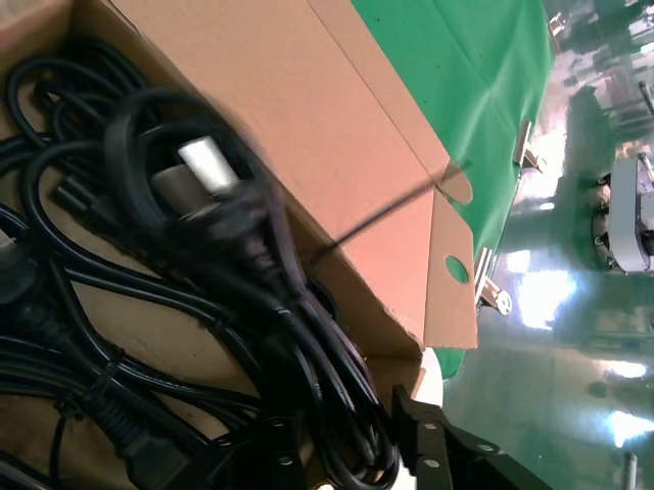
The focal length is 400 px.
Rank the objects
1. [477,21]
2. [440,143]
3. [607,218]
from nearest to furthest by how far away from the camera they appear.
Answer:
[440,143]
[477,21]
[607,218]

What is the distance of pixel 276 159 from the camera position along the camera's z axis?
0.193 m

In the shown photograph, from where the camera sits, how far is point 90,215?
166mm

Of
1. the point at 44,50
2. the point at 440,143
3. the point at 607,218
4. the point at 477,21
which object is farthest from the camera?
the point at 607,218

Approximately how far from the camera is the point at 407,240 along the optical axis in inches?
10.81

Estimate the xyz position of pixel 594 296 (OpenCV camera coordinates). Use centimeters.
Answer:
(187.7, 34.8, 280.9)

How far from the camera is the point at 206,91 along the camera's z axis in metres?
0.173

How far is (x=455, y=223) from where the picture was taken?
0.348 metres

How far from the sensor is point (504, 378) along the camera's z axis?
1929mm

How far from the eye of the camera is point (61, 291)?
15.5 centimetres

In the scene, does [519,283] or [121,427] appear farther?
[519,283]

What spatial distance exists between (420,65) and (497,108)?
0.474 feet

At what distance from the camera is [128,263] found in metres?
0.184

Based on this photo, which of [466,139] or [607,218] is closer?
[466,139]

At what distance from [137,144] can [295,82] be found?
12.0cm

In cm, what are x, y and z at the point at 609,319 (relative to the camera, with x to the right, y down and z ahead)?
(209.1, 53.4, 295.4)

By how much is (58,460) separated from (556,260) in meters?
2.773

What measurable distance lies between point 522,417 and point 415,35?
2126 millimetres

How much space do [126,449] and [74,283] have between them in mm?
73

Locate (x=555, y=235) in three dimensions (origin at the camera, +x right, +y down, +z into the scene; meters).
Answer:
(1.431, -0.077, 2.516)

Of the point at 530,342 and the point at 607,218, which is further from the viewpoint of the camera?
the point at 607,218

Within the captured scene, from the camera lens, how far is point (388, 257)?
0.806 ft

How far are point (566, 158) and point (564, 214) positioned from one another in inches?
17.78
